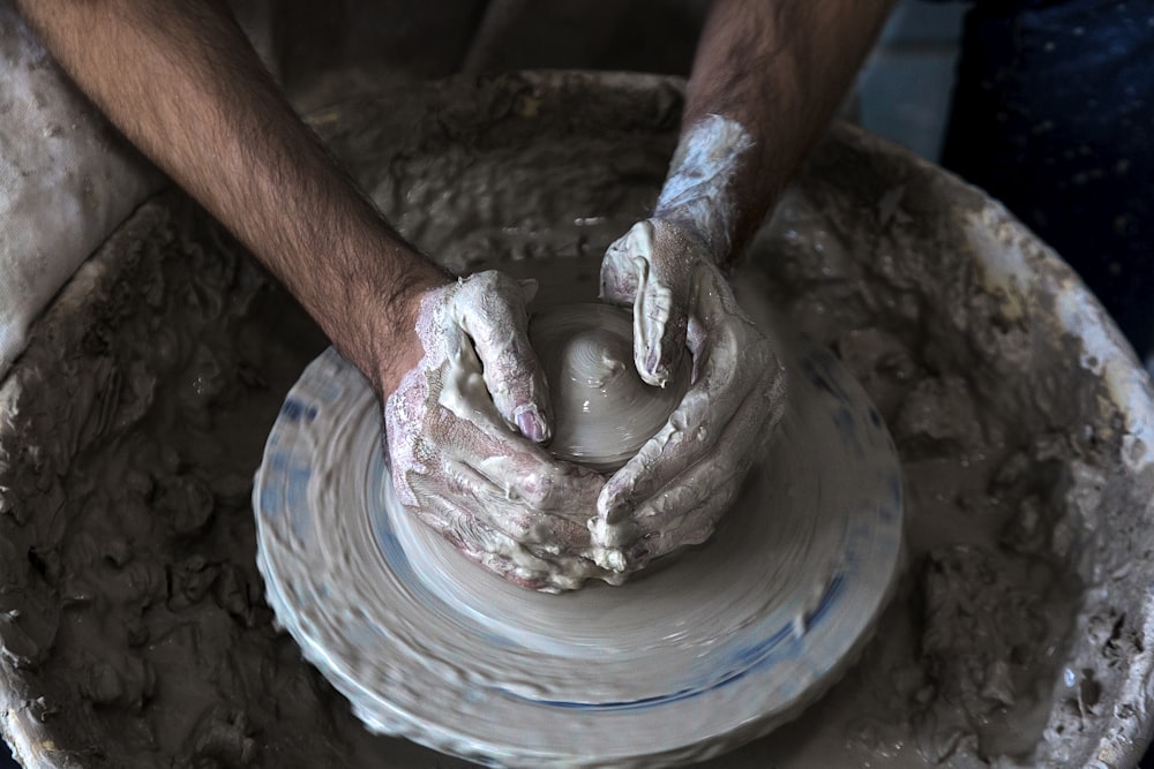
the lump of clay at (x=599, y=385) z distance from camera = 835 millimetres.
